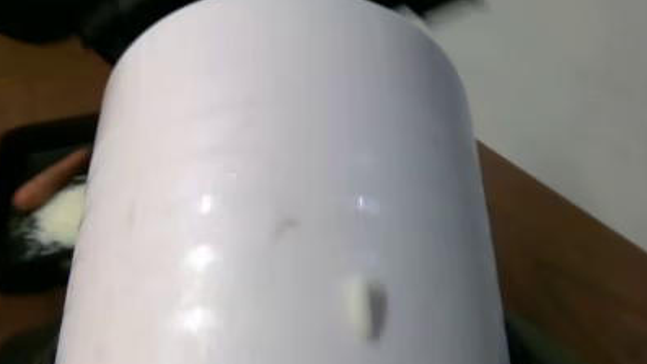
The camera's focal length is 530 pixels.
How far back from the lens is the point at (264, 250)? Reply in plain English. The depth of the point at (264, 250) is 6.5 cm.
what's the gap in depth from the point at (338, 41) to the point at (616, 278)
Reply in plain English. The offset in depth of the point at (616, 278) relative to the point at (338, 41) is 44.0 cm.
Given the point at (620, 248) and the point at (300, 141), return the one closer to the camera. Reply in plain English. Measured from the camera, the closer of the point at (620, 248) and the point at (300, 141) is the point at (300, 141).
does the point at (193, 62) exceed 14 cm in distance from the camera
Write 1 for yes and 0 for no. 0
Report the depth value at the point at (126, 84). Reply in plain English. In camera coordinates, the point at (126, 84) has a depth of 8.5 cm.
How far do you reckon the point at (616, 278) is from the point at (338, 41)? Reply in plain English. Measured point to point, the point at (616, 278) and the point at (338, 41) are 52.6 cm apart.
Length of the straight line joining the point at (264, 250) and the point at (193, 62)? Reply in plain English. The point at (193, 62) lies at a distance from the point at (264, 250) of about 3.2 cm.
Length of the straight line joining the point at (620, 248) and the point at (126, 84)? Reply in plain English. The point at (620, 248) and the point at (126, 84) sit about 57.4 cm from each other.
